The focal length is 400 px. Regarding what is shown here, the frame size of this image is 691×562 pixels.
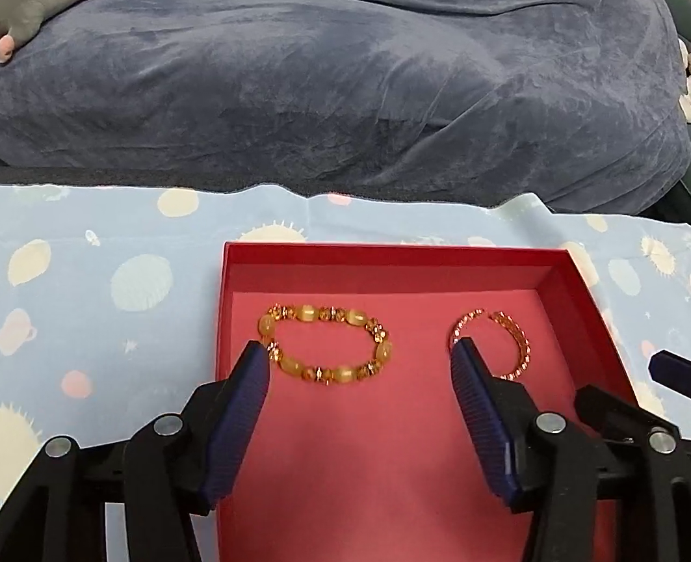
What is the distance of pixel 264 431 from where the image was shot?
20.8cm

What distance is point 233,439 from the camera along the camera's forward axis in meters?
0.089

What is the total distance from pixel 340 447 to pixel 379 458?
0.89 inches

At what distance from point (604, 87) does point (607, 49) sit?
19.2cm

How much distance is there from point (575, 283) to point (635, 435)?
6.59 inches

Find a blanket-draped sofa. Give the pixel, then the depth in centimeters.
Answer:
(330, 34), 66.0 centimeters

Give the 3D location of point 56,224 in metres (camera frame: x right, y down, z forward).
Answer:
(-0.233, -0.039, 0.259)

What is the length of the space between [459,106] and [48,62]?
821mm

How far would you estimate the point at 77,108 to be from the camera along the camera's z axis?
22.65 inches

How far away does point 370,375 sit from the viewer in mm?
238

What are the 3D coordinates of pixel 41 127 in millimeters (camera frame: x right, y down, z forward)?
(-605, -282, 577)

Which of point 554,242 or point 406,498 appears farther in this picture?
point 554,242

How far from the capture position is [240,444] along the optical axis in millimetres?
95

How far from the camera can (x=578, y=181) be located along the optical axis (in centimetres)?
84.1

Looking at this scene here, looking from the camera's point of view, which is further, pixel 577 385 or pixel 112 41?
pixel 112 41

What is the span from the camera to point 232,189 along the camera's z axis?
2.568 feet

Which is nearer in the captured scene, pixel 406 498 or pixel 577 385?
pixel 406 498

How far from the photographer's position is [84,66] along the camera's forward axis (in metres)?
0.546
